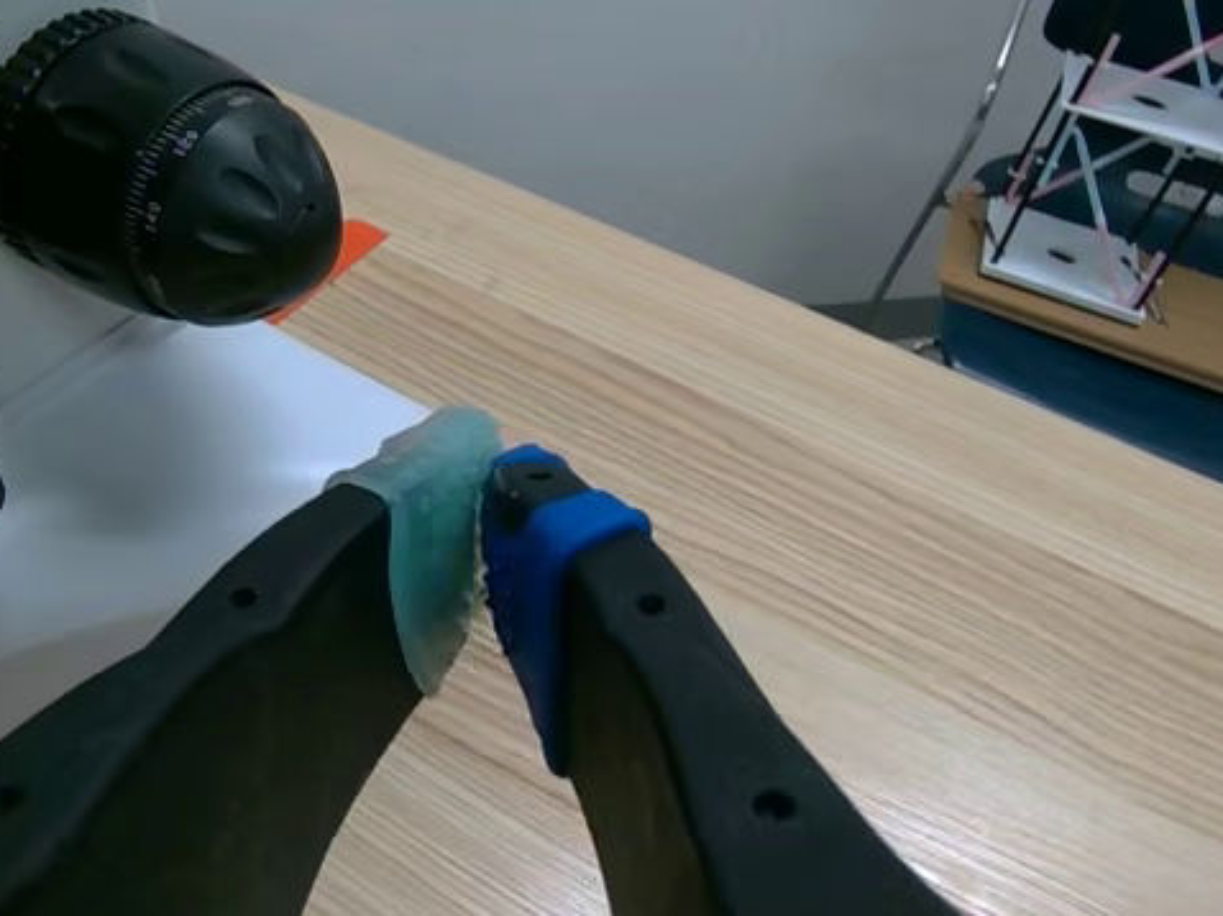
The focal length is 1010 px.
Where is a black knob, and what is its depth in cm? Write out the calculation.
Pixel: (159, 172)
Edge pixels: (103, 295), (221, 59)
Span in pixels = sqrt((221 - 103)**2 + (295 - 59)**2) = 264 px
True span ~ 5.1 cm
Depth = focal length * true span / span in pixels = 1010 * 5.1 / 264 = 19.5 cm
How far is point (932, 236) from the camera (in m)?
1.23
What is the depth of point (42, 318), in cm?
22.6
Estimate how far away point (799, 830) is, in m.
0.06
